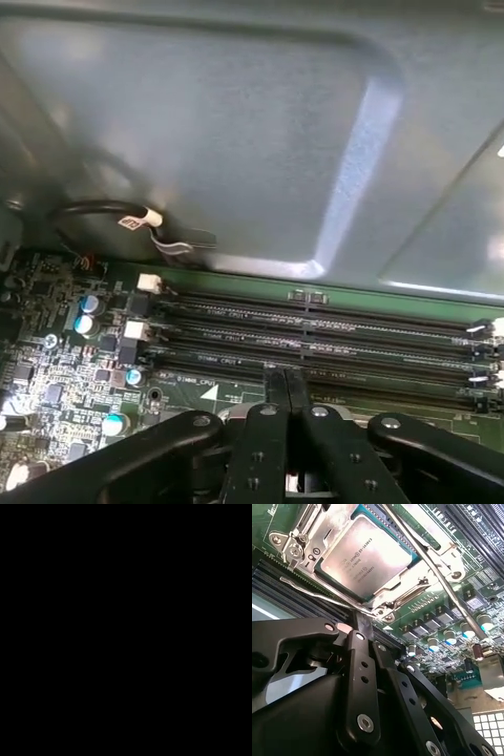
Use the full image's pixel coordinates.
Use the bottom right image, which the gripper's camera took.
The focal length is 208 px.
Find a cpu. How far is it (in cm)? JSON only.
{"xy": [363, 556], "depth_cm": 11.4}
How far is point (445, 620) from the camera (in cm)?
14.2
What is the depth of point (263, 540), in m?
0.127
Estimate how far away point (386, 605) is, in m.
0.143
